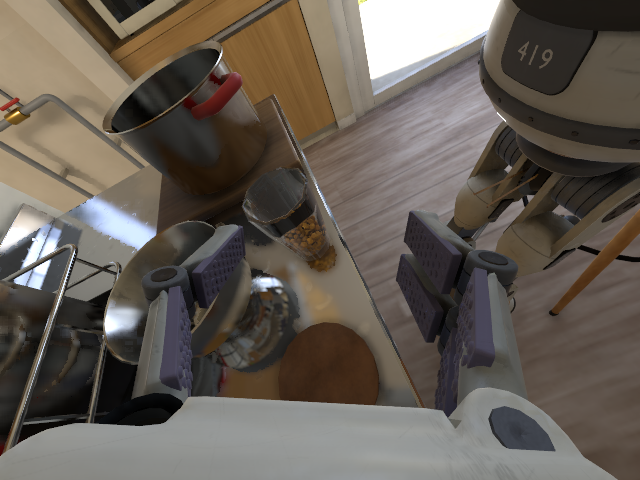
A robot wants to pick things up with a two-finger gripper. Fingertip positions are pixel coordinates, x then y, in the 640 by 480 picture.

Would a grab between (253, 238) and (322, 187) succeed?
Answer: Yes

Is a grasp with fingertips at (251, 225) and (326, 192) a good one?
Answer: Yes

